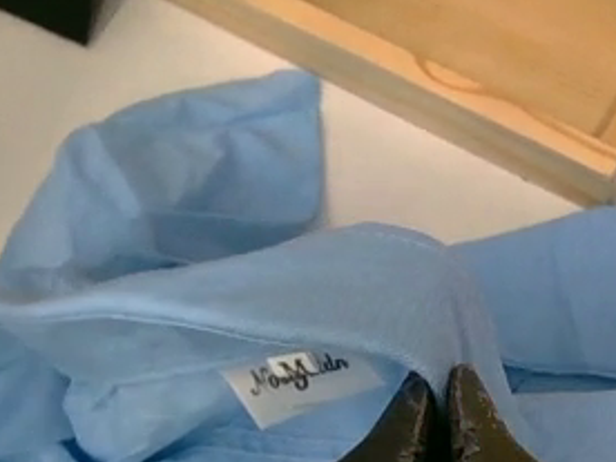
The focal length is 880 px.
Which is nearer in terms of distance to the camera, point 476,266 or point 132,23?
point 476,266

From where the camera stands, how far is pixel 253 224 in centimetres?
48.8

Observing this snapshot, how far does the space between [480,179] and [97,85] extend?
256mm

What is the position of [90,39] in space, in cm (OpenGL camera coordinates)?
(-13.8, 12.4, -60.3)

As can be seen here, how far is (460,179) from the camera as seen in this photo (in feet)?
1.615

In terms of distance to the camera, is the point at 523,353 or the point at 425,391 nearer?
the point at 425,391

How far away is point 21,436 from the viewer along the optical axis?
21.3cm

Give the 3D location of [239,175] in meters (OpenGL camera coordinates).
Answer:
(-0.036, 0.031, -0.506)

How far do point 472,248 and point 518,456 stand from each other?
0.356 metres

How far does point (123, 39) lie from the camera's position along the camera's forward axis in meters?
0.596

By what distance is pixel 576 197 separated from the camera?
1.512 feet

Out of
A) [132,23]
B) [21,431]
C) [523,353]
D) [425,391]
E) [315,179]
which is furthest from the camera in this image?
[132,23]

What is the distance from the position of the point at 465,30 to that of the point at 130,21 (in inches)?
8.73

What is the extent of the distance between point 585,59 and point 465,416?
0.424 meters

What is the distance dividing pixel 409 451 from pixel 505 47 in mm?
445

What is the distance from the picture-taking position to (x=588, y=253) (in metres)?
0.423

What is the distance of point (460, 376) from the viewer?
0.134m

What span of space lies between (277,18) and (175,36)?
0.103m

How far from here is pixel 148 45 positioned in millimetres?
589

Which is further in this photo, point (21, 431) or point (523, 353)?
point (523, 353)

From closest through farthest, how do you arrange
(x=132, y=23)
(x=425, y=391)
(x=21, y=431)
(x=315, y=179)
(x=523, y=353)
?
(x=425, y=391) → (x=21, y=431) → (x=523, y=353) → (x=315, y=179) → (x=132, y=23)

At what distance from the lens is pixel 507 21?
519mm

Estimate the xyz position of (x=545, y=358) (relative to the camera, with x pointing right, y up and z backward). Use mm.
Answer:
(116, -62, -415)
